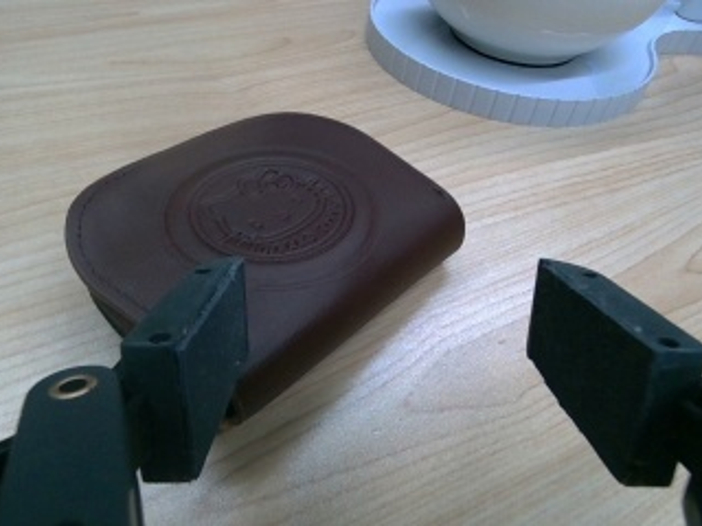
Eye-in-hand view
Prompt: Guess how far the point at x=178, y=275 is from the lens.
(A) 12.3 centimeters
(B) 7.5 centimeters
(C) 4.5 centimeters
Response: A

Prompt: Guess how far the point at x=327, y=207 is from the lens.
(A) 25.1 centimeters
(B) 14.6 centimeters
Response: B

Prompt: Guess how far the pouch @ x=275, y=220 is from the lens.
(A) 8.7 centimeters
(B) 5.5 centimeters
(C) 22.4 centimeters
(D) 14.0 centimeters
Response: D

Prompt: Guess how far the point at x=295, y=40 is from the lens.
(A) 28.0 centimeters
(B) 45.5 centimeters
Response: A

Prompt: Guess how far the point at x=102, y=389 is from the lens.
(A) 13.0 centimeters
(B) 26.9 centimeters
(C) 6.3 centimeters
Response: C

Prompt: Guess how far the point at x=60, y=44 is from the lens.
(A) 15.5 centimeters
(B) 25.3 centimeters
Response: B

